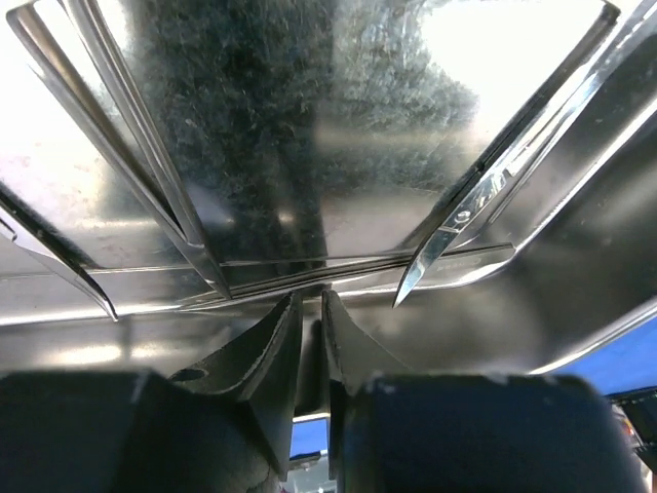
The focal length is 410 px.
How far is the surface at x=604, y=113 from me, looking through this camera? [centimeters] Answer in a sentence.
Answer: The distance from the camera to the surface at x=604, y=113 is 10.6 centimeters.
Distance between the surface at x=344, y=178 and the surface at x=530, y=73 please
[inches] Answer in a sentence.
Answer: The Euclidean distance from the surface at x=344, y=178 to the surface at x=530, y=73 measures 1.9 inches.
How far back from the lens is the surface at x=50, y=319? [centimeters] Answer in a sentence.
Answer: From the viewpoint of this photo, the surface at x=50, y=319 is 14.1 centimeters away.
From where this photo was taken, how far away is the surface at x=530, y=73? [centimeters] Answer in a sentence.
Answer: Seen from the camera, the surface at x=530, y=73 lies at a depth of 9.0 centimeters.
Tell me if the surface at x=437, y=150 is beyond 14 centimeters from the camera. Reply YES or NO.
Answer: NO.
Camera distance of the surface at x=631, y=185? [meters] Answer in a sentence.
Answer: The estimated depth of the surface at x=631, y=185 from the camera is 0.119 meters.
